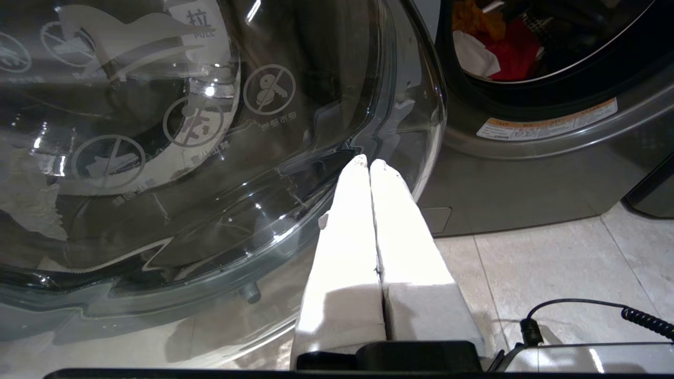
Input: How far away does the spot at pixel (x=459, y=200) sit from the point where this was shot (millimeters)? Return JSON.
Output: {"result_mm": 711}
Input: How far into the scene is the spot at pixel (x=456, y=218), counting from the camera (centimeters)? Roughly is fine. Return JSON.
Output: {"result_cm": 76}
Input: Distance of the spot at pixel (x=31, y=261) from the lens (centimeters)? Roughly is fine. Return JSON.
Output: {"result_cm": 28}
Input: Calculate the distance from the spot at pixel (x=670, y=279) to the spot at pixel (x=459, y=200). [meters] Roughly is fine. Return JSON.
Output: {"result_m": 0.52}
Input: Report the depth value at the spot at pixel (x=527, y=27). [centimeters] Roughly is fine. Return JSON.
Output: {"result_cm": 87}
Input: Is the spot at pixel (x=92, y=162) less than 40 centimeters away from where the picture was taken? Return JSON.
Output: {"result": true}
